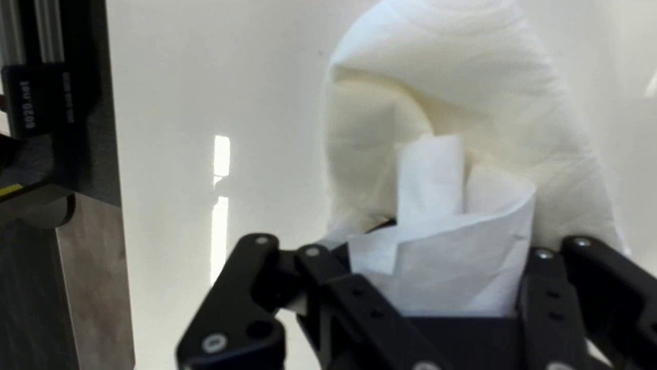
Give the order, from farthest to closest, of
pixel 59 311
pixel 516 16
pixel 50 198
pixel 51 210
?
pixel 59 311, pixel 51 210, pixel 50 198, pixel 516 16

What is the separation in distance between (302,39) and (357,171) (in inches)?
2.10

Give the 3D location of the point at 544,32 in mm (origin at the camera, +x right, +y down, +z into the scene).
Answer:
(68, -49, 120)

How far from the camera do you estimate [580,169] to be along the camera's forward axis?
123 mm

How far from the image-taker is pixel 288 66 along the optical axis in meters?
0.146

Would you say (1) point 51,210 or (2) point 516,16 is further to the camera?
(1) point 51,210

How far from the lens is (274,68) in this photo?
0.147 metres

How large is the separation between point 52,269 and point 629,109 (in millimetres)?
2127

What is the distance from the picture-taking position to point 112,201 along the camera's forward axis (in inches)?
9.79

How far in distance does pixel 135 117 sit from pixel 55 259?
191.8cm

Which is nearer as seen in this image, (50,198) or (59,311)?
(50,198)

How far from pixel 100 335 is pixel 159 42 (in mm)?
2090

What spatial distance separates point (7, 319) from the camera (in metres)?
1.950

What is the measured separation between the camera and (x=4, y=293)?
73.53 inches

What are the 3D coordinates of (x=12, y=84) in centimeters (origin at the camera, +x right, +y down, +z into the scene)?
(-16.0, -5.2, 18.9)

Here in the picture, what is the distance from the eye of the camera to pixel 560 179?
0.123 meters

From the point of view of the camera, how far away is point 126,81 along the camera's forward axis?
16.7 cm

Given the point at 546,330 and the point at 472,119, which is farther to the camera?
the point at 472,119

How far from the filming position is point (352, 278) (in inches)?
3.90

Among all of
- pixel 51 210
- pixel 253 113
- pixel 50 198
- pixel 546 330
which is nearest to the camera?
pixel 546 330

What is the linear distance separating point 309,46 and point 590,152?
102 mm

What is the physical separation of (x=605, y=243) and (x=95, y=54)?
257mm

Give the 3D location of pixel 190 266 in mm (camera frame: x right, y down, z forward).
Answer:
(-75, 43, 200)
